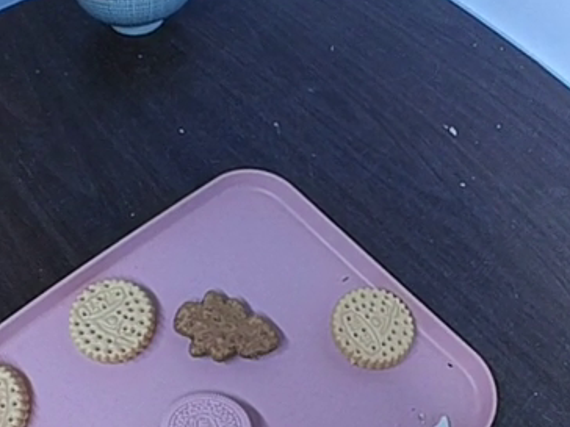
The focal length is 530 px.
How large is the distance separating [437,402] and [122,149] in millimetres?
259

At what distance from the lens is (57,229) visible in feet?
1.022

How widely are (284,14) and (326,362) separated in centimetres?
32.3

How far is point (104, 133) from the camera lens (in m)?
0.360

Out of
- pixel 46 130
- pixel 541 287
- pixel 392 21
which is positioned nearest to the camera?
pixel 541 287

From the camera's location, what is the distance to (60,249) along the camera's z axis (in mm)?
304

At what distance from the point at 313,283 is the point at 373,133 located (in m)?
0.140

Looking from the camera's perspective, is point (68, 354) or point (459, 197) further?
point (459, 197)

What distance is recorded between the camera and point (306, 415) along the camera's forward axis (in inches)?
10.39

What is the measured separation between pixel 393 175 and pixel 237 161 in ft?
0.362

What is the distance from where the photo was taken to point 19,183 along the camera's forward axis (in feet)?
1.071

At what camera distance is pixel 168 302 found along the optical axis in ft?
0.956

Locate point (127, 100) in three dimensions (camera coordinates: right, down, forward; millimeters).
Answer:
(-118, -84, 380)

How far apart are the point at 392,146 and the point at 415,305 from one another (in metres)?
0.137

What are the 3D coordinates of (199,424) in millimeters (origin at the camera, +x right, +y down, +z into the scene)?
(-43, 102, 243)

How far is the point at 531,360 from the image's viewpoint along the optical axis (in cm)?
30.1

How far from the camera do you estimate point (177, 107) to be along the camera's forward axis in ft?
1.257

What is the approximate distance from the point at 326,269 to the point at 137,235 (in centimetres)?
11.4

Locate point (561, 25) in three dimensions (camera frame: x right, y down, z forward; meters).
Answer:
(0.284, -0.198, 0.478)

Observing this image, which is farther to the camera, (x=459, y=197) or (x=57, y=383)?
(x=459, y=197)

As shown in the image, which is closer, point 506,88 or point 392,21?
point 506,88

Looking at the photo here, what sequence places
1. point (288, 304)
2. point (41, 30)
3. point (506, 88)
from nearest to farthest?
point (288, 304) → point (41, 30) → point (506, 88)

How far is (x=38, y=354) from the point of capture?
262 mm
